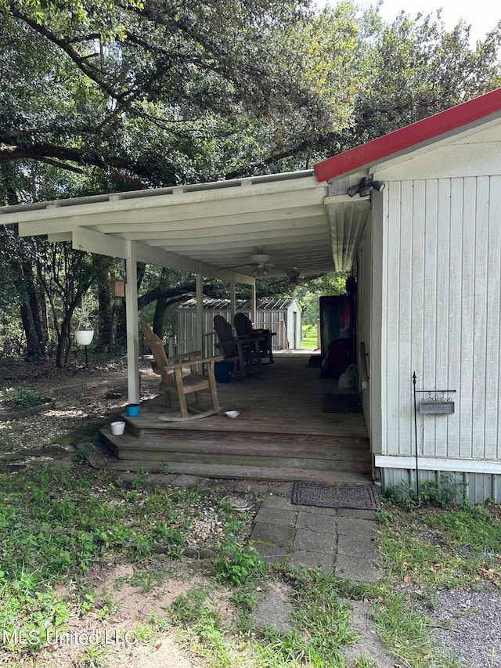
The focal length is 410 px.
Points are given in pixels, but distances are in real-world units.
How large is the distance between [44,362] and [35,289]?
182 centimetres

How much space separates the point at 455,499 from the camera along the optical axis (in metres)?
2.95

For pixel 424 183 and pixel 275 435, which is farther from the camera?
pixel 275 435

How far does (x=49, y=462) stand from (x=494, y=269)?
13.3ft

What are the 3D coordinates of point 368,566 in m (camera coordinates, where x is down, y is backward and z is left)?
(1.26, -2.24, -0.64)

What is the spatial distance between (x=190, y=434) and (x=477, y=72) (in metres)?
8.49

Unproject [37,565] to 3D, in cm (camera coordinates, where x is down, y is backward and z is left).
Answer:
(122, -216, 112)

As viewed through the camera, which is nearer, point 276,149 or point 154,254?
point 154,254

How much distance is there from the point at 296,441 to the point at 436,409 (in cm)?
131

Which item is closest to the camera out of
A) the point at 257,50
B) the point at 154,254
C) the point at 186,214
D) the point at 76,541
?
the point at 76,541

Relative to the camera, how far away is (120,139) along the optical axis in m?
7.64

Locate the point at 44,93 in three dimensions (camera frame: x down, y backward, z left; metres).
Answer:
(-4.68, -8.01, 4.02)

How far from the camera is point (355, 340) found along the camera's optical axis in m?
6.19

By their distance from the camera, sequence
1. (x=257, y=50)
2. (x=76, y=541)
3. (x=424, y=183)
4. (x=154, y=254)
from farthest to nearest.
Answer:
1. (x=257, y=50)
2. (x=154, y=254)
3. (x=424, y=183)
4. (x=76, y=541)

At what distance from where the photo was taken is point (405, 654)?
1.65 meters

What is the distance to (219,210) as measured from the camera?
11.4ft

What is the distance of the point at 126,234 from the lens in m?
4.47

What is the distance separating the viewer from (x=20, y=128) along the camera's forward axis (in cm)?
627

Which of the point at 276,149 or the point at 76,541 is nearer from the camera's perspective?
the point at 76,541

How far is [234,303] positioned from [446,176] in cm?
638

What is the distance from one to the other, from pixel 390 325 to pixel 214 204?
5.72 feet

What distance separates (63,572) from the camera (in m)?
2.14

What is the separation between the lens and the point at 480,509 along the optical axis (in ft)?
9.07
